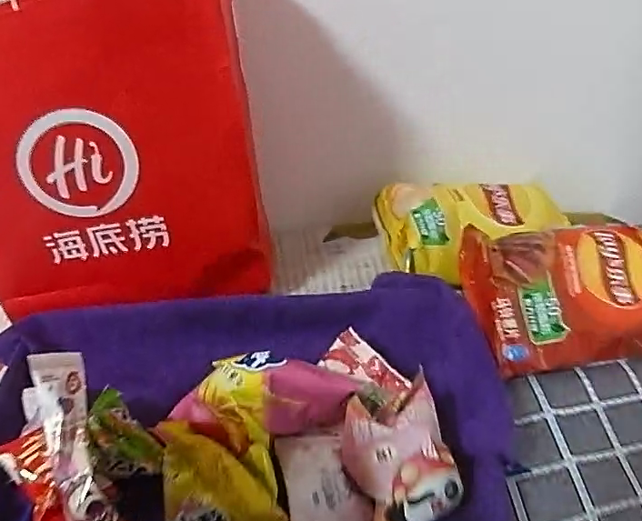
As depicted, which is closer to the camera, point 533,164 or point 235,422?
point 235,422

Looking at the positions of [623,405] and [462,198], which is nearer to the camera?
[623,405]

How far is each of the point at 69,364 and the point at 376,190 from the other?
13.27 inches

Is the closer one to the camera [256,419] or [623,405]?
[256,419]

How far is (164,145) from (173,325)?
0.136 m

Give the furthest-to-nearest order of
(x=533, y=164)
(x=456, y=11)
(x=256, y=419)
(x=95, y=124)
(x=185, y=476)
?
1. (x=533, y=164)
2. (x=456, y=11)
3. (x=95, y=124)
4. (x=256, y=419)
5. (x=185, y=476)

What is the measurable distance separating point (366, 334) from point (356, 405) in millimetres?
121

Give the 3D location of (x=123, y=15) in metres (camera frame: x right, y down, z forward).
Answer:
(-0.111, -0.151, 0.295)

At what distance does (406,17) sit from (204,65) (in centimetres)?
20.9

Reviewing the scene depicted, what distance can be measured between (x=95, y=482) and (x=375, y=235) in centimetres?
34.3

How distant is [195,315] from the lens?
40.3cm

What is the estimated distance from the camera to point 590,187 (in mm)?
565

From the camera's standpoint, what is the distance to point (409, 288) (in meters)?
0.399

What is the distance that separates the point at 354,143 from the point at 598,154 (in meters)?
0.266

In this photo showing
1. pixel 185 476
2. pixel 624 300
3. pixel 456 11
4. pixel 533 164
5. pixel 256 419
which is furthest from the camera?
pixel 533 164

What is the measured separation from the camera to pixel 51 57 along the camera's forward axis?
0.984 ft

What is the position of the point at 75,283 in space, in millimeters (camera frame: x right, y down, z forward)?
(-191, 11, 409)

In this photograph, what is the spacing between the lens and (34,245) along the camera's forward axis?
38.1 centimetres

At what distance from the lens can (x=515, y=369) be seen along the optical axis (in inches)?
14.11

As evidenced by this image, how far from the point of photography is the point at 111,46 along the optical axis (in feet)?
0.999

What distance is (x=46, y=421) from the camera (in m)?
0.275

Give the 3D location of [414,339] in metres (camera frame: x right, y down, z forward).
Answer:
(0.065, 0.054, 0.383)

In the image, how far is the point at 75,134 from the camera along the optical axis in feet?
1.090
